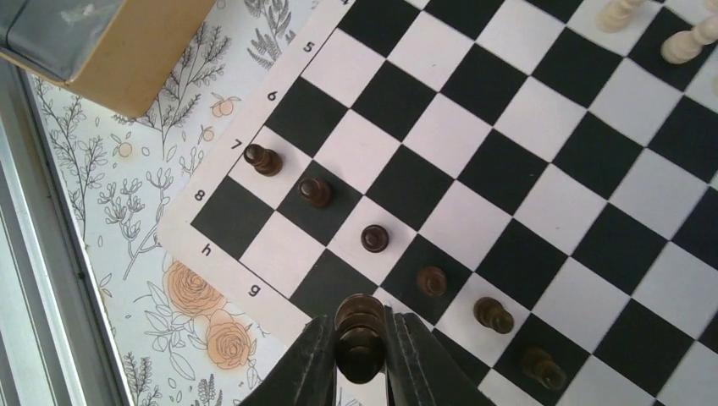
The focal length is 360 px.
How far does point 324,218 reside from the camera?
0.210 meters

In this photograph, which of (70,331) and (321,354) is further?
(70,331)

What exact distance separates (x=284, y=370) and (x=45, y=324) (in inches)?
9.18

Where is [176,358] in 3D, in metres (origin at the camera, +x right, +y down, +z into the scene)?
(-0.108, 0.089, 0.211)

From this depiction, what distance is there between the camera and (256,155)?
0.191 metres

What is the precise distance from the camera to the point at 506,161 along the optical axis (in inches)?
8.04

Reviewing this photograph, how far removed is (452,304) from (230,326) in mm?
127

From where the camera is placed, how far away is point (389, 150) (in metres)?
0.211

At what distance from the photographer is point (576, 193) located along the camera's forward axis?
19.9 centimetres

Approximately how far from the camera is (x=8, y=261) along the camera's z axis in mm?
216

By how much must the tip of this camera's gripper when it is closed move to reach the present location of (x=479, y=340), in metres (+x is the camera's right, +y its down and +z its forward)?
(0.063, 0.039, 0.101)

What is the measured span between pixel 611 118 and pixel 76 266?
32.9 cm

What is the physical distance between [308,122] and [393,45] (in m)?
0.068

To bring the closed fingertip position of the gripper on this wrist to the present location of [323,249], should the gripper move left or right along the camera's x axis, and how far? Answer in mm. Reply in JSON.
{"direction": "left", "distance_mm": 23}

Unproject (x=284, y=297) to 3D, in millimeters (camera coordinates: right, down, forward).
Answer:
(-44, 52, 208)

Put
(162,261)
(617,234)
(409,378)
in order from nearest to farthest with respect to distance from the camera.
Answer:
(409,378), (617,234), (162,261)

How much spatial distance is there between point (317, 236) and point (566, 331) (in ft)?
0.475

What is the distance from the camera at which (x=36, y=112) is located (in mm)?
245

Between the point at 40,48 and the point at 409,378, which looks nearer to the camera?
the point at 409,378

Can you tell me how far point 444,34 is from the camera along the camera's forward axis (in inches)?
8.44

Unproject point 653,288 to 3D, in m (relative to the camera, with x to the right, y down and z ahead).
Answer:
(0.156, 0.044, 0.191)

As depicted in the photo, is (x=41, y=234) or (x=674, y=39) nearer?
(x=674, y=39)

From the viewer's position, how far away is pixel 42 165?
0.240 metres

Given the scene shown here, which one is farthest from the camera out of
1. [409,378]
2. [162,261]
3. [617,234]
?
[162,261]

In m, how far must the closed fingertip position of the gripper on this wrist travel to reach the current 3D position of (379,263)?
0.110

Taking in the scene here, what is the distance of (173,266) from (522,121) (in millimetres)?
222

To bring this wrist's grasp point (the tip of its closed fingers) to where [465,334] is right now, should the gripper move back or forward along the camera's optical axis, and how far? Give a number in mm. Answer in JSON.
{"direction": "forward", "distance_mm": 102}
